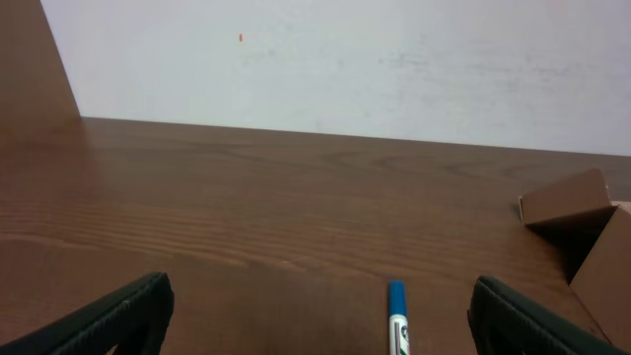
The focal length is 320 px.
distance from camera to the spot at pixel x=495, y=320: 8.0 cm.
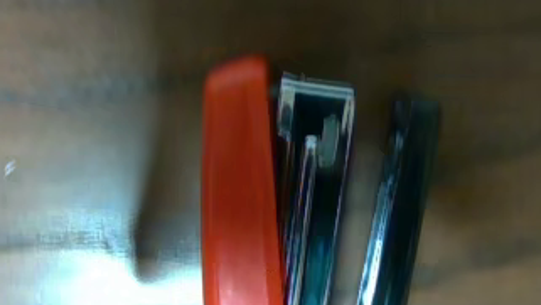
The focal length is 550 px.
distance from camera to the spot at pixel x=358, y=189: 11.2 cm.
